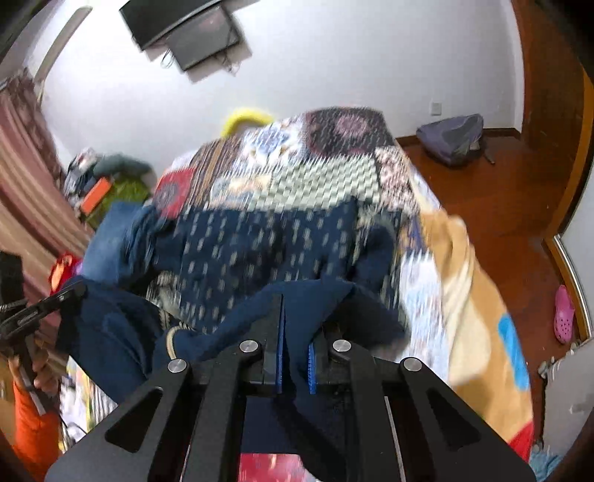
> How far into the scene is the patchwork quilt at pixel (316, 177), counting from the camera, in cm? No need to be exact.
Roughly 50 cm.
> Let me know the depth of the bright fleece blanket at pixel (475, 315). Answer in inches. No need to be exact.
I'd say 8 in.
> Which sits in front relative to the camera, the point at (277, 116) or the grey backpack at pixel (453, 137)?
The grey backpack at pixel (453, 137), it seems.
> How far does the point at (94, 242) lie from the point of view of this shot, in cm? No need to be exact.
44 cm from the camera.
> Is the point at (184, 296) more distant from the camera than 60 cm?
no
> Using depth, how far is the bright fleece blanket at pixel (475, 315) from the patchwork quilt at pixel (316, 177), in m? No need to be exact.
Approximately 0.42 m.
